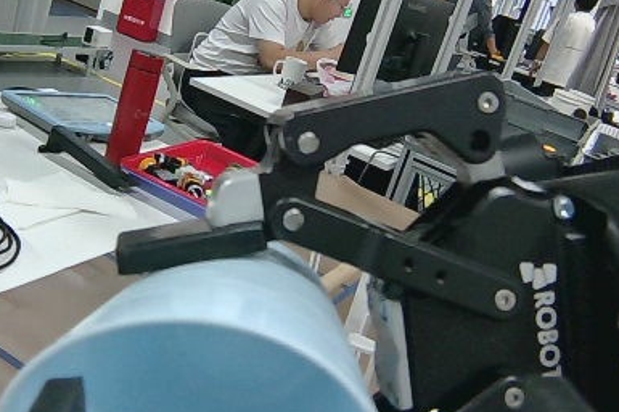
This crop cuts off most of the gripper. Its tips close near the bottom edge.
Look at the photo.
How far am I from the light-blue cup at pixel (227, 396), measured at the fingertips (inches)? About 0.8 inches straight-line.
